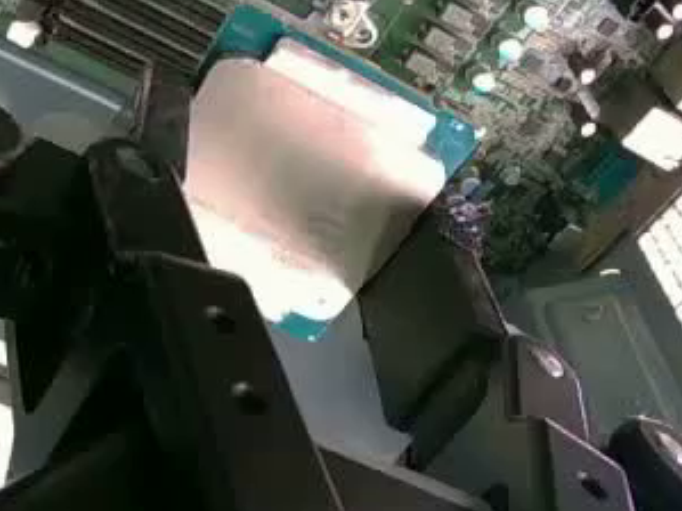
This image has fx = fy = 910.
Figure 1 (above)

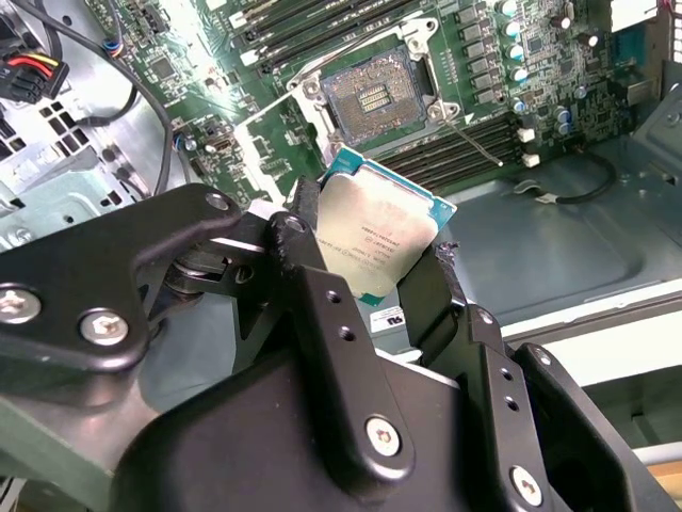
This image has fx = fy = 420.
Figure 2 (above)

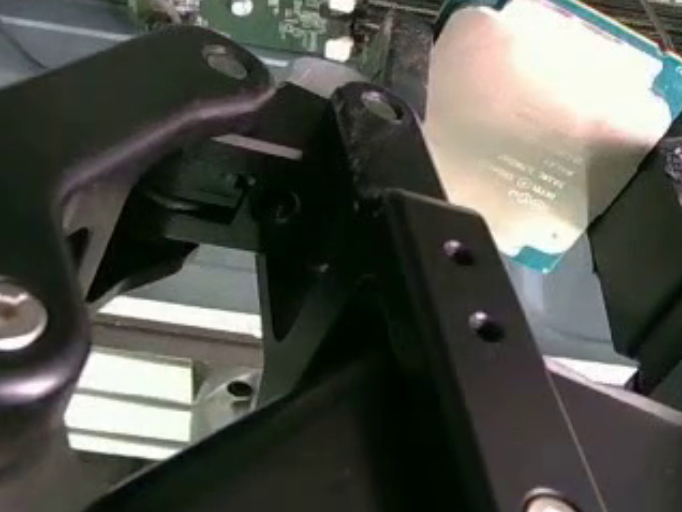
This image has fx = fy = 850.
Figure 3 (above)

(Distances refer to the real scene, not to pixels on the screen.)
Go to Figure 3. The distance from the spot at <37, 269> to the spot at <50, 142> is 0.017 m.
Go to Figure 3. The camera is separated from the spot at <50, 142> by 0.083 m.
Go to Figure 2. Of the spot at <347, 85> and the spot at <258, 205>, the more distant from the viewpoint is the spot at <347, 85>.
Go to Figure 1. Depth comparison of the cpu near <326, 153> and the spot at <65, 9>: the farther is the spot at <65, 9>.
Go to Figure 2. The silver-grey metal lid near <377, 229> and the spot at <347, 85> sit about 0.168 m from each other.
